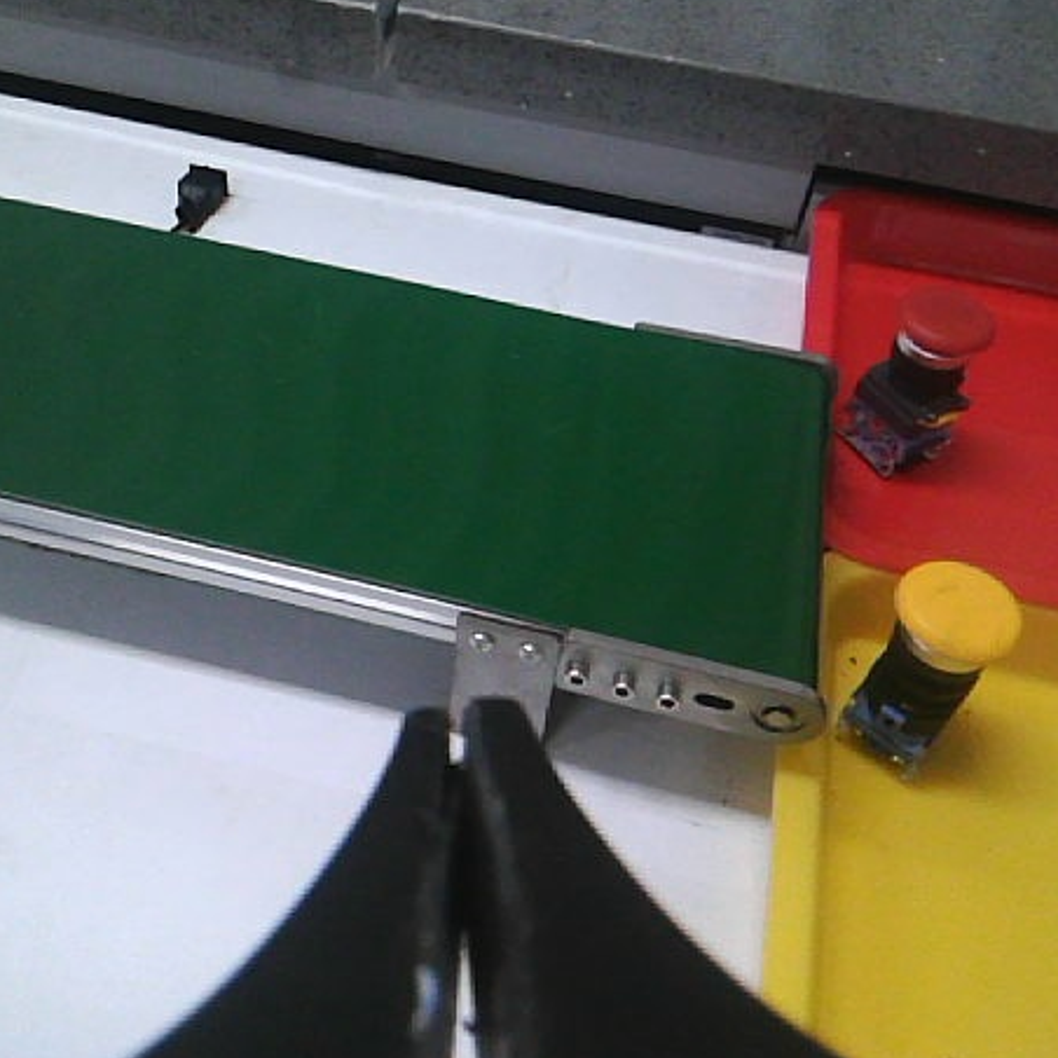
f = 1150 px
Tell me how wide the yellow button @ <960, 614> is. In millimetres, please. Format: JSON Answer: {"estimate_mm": 37}
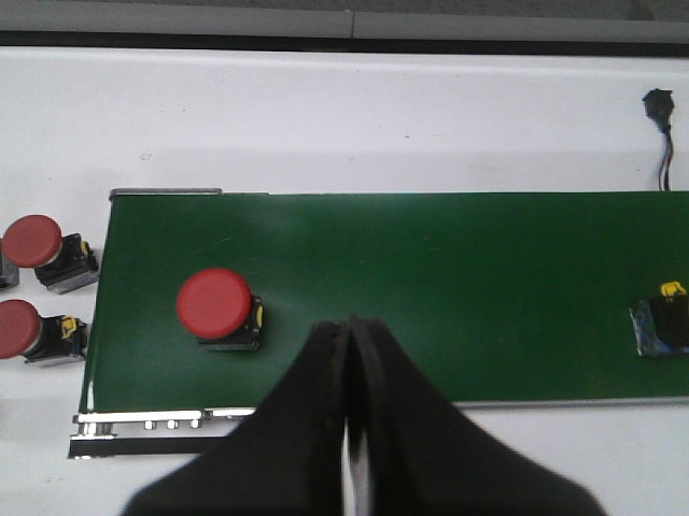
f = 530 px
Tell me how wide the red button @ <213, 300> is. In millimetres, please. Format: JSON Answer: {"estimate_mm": 42}
